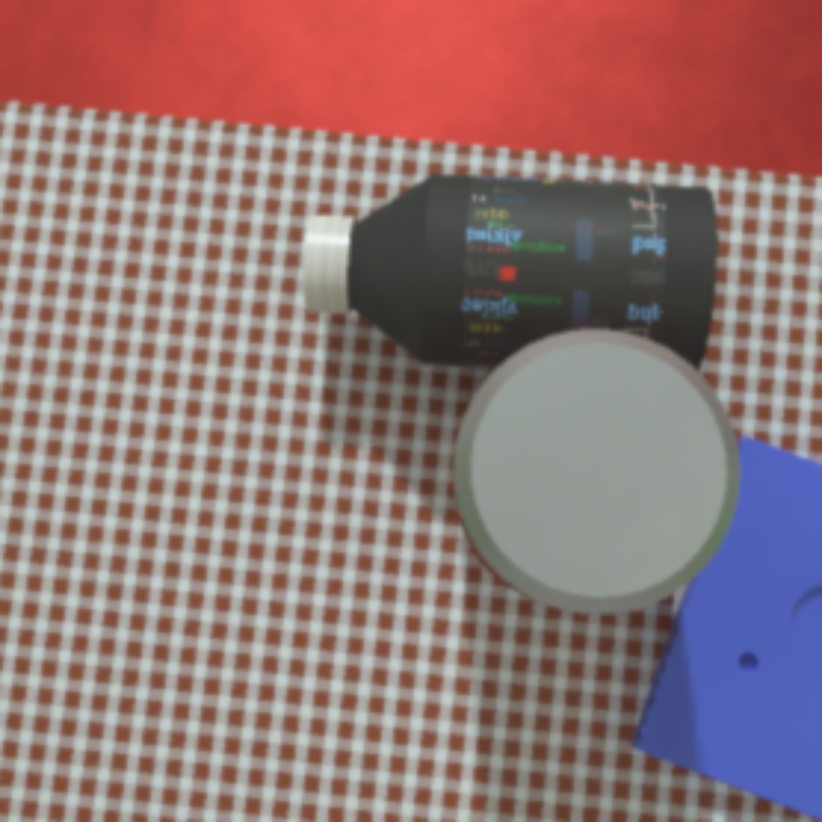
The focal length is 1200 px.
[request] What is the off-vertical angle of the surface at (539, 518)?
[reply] 90 deg.
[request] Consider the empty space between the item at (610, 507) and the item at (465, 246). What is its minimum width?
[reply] 5 millimeters.
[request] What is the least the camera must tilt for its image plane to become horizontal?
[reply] 8 deg.
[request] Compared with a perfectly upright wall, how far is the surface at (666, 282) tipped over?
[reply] 76 deg.
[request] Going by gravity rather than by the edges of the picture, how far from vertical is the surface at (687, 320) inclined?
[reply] 54 deg.
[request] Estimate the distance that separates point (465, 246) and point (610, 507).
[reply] 105 millimeters.
